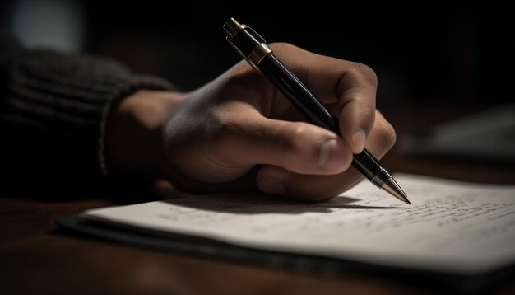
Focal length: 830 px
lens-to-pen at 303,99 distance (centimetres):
42.6
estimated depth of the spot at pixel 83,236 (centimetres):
38.0
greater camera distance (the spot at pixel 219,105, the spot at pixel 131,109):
spot at pixel 131,109
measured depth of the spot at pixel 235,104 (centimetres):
43.7
